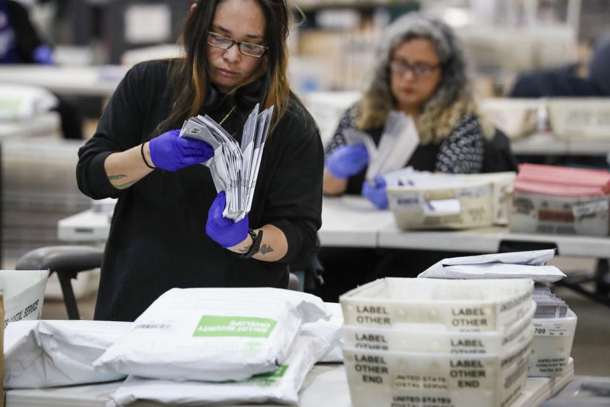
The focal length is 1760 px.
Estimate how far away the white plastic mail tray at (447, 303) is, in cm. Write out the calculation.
Endpoints: (340, 303), (531, 305)
True size: about 35.6 cm
Apparent size = sqrt((531 - 340)^2 + (305 - 303)^2) = 191 px
Depth = focal length * true size / apparent size = 1760 * 35.6 / 191 = 328.0 cm
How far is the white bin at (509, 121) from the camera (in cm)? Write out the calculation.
Endpoints: (480, 111), (547, 111)
True size: about 26.1 cm
Apparent size = 547 - 480 = 67 px
Depth = focal length * true size / apparent size = 1760 * 26.1 / 67 = 685.6 cm
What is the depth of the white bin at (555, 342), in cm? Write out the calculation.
Endpoints: (567, 307), (561, 375)
True size: about 13.7 cm
Apparent size = sqrt((567 - 561)^2 + (375 - 307)^2) = 68 px
Depth = focal length * true size / apparent size = 1760 * 13.7 / 68 = 354.6 cm
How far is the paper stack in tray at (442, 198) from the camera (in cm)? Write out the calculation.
Endpoints: (387, 198), (511, 198)
True size: about 35.1 cm
Apparent size = 511 - 387 = 124 px
Depth = focal length * true size / apparent size = 1760 * 35.1 / 124 = 498.2 cm
